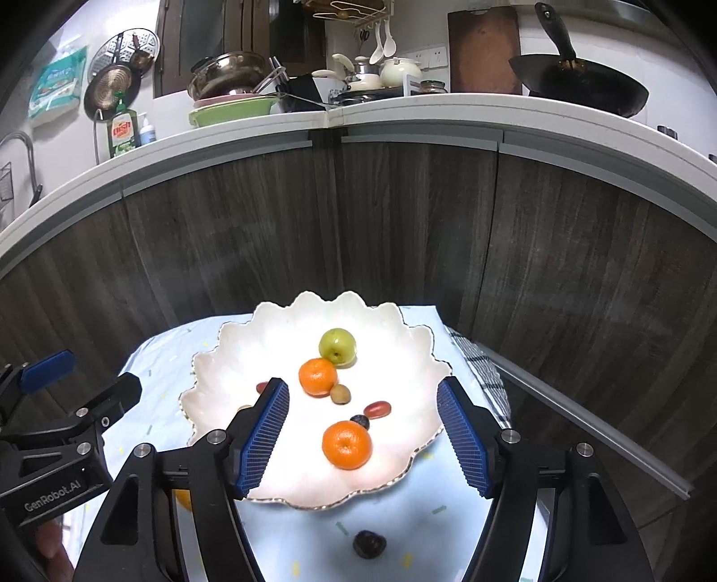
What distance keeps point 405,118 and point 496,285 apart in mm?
286

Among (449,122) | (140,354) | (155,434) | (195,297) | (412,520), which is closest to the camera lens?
(412,520)

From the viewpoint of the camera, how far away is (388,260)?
548mm

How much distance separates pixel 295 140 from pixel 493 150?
38.9 centimetres

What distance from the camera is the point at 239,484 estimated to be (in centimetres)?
6.0

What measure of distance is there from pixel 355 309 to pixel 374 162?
286 millimetres

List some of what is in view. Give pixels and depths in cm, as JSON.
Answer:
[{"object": "dish", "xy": [224, 349], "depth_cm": 31.5}, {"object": "green fruit", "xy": [337, 347], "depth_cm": 32.6}, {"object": "red date", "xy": [377, 408], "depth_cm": 27.8}, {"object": "dark fruit", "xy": [370, 544], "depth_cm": 15.8}]

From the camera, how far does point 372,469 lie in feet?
0.727

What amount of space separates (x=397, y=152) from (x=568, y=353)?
410 millimetres

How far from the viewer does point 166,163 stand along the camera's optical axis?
33.7 centimetres

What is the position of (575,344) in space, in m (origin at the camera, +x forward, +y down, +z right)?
(0.289, 0.050, 0.289)

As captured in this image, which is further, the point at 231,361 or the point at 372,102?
the point at 372,102

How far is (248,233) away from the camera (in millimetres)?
510

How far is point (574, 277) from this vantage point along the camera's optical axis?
0.863 ft

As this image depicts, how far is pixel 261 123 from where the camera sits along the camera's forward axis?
1.312 feet

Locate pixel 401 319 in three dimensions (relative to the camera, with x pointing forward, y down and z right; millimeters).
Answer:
(335, 15, 48)

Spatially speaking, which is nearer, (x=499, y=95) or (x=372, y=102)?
(x=499, y=95)

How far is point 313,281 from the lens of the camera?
2.212 feet
